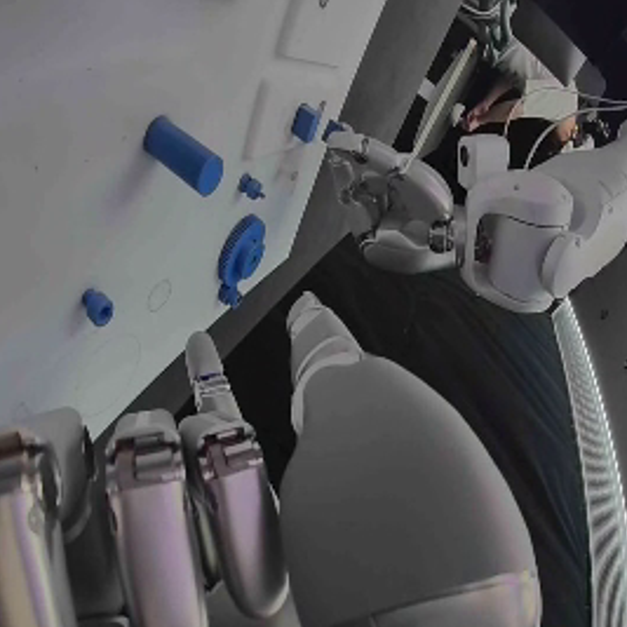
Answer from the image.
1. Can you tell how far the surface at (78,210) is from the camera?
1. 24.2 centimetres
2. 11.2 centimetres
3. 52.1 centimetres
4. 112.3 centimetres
2
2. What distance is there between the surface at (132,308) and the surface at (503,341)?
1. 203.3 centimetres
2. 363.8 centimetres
1
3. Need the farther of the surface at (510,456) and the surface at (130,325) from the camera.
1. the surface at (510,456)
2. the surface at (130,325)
1
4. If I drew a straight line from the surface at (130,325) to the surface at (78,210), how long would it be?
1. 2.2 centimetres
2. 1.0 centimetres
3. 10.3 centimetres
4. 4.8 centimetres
3
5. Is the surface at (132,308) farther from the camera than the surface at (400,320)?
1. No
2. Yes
1
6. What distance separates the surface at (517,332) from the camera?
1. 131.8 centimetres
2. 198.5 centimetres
2
